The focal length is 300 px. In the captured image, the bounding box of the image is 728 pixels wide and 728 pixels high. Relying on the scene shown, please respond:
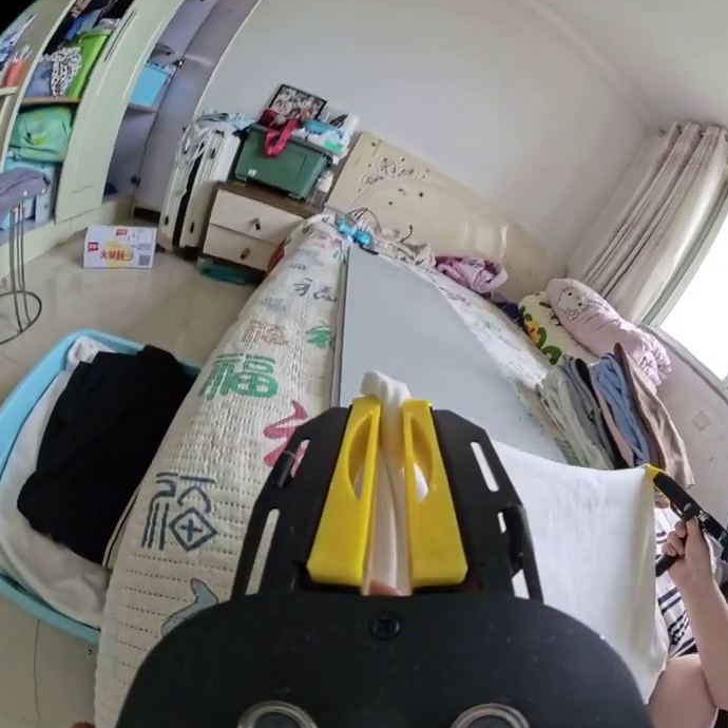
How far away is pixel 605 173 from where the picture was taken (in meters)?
1.925

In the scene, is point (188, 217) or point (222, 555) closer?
point (222, 555)

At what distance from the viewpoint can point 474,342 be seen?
3.270ft

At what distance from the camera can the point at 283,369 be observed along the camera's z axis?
0.461 meters

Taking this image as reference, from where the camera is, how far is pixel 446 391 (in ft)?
1.940

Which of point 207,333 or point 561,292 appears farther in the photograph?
point 561,292

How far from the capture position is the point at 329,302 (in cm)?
78.5

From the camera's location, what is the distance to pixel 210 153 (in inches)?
57.01

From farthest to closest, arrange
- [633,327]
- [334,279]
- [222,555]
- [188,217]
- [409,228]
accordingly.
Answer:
[409,228], [188,217], [633,327], [334,279], [222,555]

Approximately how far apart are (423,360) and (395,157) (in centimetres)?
207.6

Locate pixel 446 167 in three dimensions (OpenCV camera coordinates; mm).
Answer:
(632, -1618, 2069)

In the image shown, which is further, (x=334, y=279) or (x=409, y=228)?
(x=409, y=228)

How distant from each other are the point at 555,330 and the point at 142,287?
2553 mm

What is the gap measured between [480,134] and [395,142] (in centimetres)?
70.8

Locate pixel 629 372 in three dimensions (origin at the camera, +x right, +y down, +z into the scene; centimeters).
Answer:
(79.5, 0.7, 66.6)

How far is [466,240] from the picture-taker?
91.63 inches

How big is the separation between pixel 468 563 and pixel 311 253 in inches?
46.07

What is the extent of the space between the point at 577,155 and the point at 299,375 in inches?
124.05

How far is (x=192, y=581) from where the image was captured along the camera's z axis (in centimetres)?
17.3

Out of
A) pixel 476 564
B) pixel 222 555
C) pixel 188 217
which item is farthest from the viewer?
pixel 188 217

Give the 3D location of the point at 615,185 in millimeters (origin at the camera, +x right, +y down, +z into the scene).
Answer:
(2434, -1886, 1973)

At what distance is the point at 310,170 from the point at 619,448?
7.143 ft

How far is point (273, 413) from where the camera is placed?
37.3 centimetres
